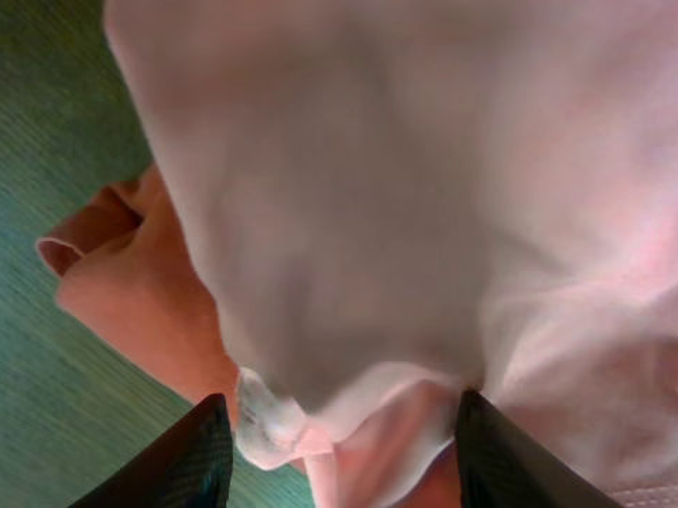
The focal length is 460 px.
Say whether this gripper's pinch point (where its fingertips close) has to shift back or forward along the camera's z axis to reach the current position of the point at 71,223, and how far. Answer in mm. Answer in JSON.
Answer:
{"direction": "forward", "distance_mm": 25}

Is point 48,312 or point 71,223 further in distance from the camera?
point 48,312

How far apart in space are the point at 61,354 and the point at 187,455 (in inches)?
3.98

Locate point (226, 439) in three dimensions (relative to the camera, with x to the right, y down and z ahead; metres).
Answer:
(-0.023, 0.038, 0.093)

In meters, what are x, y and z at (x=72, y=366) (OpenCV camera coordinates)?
(-0.086, 0.036, 0.148)

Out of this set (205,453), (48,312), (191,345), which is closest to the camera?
(205,453)

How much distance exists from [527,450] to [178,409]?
0.400ft

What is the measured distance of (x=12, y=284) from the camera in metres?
0.142

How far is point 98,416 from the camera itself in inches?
5.98

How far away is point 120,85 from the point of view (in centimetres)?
13.5

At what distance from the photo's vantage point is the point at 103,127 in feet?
0.451

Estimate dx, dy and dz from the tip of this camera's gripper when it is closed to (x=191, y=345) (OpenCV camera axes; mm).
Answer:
(-36, -12, 15)

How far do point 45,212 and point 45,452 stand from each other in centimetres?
8.0

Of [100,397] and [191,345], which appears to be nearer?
[191,345]

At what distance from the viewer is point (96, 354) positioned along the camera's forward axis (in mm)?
149

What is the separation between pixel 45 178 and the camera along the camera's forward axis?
13.8 centimetres

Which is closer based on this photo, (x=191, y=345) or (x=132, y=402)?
(x=191, y=345)

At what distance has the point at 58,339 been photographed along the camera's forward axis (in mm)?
147

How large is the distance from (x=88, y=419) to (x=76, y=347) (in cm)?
2.5

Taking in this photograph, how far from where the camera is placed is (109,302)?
10.7 centimetres

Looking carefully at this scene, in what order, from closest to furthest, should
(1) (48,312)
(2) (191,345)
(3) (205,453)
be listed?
(3) (205,453) → (2) (191,345) → (1) (48,312)

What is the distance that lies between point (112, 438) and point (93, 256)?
3.06 inches

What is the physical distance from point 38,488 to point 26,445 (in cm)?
1.6

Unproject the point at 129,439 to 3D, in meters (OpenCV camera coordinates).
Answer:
(-0.071, 0.063, 0.154)

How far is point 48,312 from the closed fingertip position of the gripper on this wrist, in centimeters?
10.6

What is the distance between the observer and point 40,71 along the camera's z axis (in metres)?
0.133
